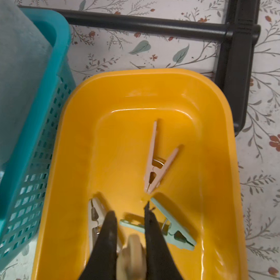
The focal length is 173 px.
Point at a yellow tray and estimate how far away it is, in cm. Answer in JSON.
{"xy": [232, 133], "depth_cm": 14.3}
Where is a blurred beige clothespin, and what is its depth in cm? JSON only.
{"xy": [131, 256], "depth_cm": 7.1}
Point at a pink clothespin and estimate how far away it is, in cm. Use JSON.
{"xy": [156, 161], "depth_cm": 20.7}
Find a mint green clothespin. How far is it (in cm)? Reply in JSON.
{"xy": [174, 226], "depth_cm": 17.8}
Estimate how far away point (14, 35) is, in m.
0.14
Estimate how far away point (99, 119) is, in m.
0.23
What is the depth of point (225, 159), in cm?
14.7
